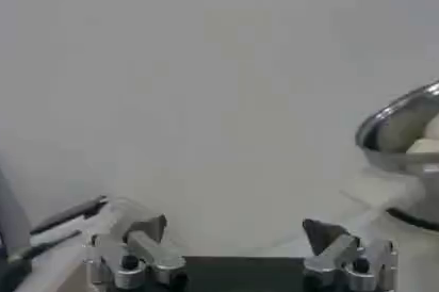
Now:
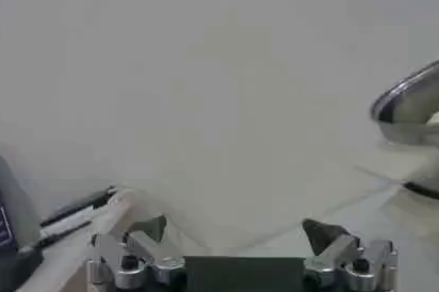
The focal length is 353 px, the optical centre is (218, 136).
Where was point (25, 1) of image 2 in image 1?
[24, 12]
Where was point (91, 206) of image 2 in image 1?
[82, 215]
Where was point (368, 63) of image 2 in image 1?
[358, 84]
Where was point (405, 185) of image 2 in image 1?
[387, 211]
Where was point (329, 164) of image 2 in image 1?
[318, 181]
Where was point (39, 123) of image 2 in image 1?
[34, 131]
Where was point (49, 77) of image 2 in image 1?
[45, 86]
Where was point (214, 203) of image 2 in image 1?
[204, 215]
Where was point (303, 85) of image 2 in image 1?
[294, 103]
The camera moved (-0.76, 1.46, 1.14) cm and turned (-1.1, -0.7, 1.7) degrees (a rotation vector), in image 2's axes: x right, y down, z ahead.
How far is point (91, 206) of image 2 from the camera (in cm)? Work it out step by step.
Same point in image 1: (82, 215)
Lens distortion: small
Without the rotation = (82, 215) rotated by (1.1, 0.7, -1.7) degrees = (90, 211)
Parallax in y = 211 - 206 = 5 px, too small to triangulate
Estimated depth: about 70.5 cm
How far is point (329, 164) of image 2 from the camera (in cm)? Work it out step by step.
Same point in image 1: (318, 181)
Lens distortion: small
Without the rotation = (318, 181) rotated by (1.1, 0.7, -1.7) degrees = (324, 171)
Parallax in y = 171 - 164 = 7 px, too small to triangulate
Estimated depth: about 68.7 cm
